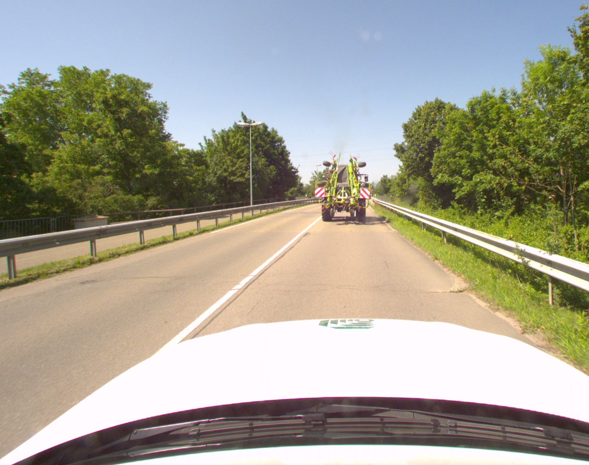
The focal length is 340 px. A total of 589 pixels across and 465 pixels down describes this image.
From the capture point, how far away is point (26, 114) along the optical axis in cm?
3534

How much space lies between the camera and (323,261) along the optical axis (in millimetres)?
7734

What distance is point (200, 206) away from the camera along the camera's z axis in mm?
27345

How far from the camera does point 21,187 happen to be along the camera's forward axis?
56.2 ft

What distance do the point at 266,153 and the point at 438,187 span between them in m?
25.7

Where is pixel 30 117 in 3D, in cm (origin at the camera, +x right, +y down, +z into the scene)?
(-2460, -1093, 3498)

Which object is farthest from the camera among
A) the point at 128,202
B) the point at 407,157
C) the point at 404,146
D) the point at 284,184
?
the point at 284,184

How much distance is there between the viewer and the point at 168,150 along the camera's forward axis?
91.0 ft

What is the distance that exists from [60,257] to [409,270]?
10.5 m

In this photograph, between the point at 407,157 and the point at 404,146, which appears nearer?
the point at 407,157

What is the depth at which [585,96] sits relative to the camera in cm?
956

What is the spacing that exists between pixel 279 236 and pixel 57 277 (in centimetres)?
625

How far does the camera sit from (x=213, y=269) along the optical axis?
735 centimetres

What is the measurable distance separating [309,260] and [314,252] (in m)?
1.16

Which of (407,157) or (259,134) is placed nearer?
(407,157)

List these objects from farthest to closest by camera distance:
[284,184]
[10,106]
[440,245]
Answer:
[284,184]
[10,106]
[440,245]

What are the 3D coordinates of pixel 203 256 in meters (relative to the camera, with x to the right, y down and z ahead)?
(-2.12, 0.54, 8.76)

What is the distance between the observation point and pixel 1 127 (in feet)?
54.5

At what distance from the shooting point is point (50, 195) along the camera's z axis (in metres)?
18.3

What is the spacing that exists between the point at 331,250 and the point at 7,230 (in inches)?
599

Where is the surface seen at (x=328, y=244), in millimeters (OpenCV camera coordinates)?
(1058, 340, 10061)

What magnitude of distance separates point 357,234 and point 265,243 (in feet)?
11.7

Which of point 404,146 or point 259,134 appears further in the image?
point 259,134
